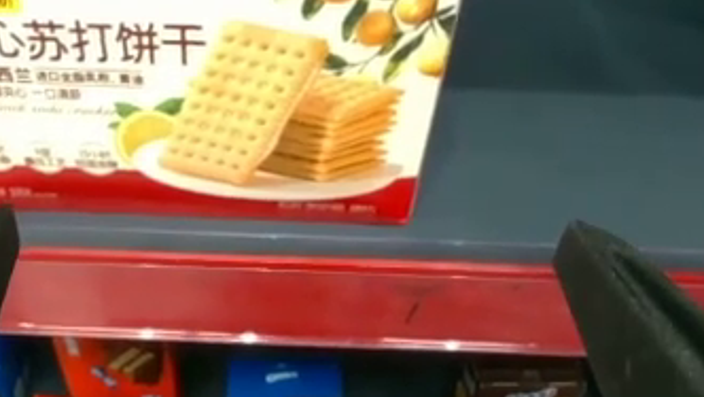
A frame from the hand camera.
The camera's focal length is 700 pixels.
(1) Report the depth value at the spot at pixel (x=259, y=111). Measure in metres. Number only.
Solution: 0.301
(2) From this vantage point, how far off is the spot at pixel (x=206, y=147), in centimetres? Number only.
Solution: 31.3
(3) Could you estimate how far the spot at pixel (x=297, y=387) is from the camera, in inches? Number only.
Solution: 23.4
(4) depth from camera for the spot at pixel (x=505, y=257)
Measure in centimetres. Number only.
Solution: 34.1
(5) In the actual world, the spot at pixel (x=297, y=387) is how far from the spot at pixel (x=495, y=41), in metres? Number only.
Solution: 0.319
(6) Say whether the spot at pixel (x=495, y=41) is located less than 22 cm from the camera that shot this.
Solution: no
